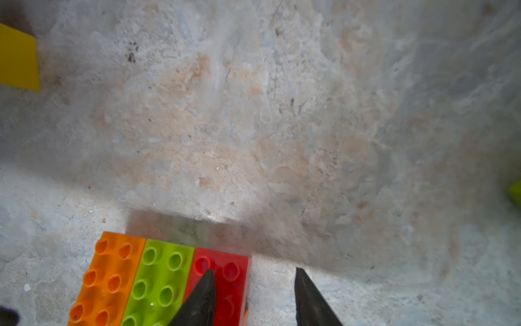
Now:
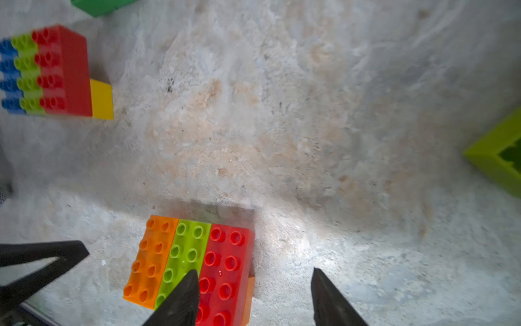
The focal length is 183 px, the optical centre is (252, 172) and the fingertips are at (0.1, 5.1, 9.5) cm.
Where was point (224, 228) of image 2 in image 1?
[213, 256]
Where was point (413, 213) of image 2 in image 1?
[438, 252]
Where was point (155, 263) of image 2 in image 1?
[108, 307]
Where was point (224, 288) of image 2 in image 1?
out of view
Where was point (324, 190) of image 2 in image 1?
[337, 217]
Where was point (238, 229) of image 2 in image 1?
[234, 258]
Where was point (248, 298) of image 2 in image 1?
out of view
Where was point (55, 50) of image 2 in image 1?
out of view
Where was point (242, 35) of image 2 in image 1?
out of view
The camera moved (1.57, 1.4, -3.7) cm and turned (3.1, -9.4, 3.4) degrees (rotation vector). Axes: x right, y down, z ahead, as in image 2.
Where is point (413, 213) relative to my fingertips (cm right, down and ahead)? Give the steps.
Same point in image 1: (438, 252)
Lens distortion: small
Without the rotation = (438, 252) rotated by (-3.1, 9.4, -3.4) degrees = (526, 269)
Shift in x = 526 - 413 = 113 px
Pixels from centre = 526 - 252 = 274 px
Depth = (focal length * move right - pixels from centre * move ahead) / shift = (183 * 1.57 - 274 * (-3.7)) / 113 = (287.31 - (-1013.8)) / 113 = 1301.11 / 113 = 11.5 cm
Right of the camera ~ 10.2 cm
Down from the camera ~ 2.4 cm
Offset = (right, down, depth) - fingertips = (10.2, 2.4, 11.5) - (0.1, 5.1, 9.5) = (10.1, -2.7, 2.0) cm
Between the fingers? no
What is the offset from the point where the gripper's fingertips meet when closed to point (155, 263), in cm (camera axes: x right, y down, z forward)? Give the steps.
Same point in image 1: (108, 307)
Lens distortion: small
Without the rotation = (108, 307) rotated by (-3.1, 9.4, -3.4) degrees = (154, 315)
Shift in y = 315 - 263 = 52 px
Pixels from centre = 315 - 172 = 143 px
Depth = (focal length * move down - pixels from centre * move ahead) / shift = (183 * 1.4 - 143 * (-3.7)) / 52 = (256.2 - (-529.1)) / 52 = 785.3 / 52 = 15.1 cm
Right of the camera ~ -8.0 cm
Down from the camera ~ 7.0 cm
Offset = (right, down, depth) - fingertips = (-8.0, 7.0, 15.1) - (0.1, 5.1, 9.5) = (-8.1, 1.9, 5.6) cm
Between the fingers? no
